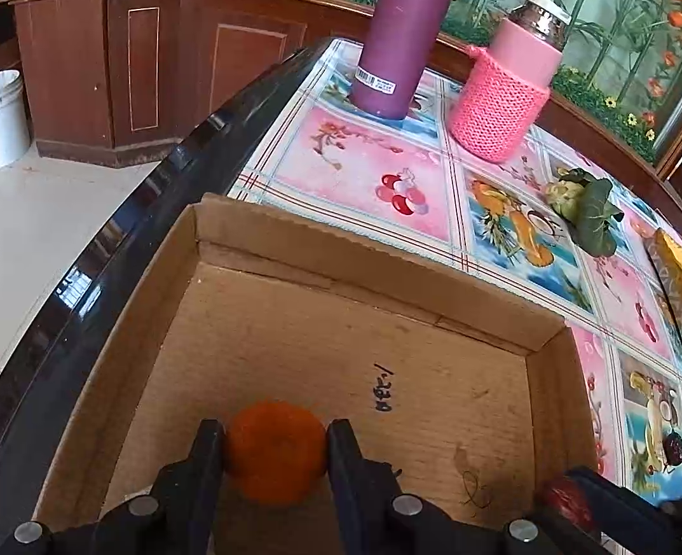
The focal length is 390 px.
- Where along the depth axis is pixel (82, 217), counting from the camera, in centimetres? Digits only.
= 109.7
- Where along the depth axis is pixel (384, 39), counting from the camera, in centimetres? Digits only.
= 31.2
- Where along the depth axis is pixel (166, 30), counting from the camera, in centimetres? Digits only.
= 101.1
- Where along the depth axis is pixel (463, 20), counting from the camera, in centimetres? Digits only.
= 100.6
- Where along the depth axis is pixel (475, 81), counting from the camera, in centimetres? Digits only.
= 33.6
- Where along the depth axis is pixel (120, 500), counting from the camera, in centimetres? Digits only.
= 10.4
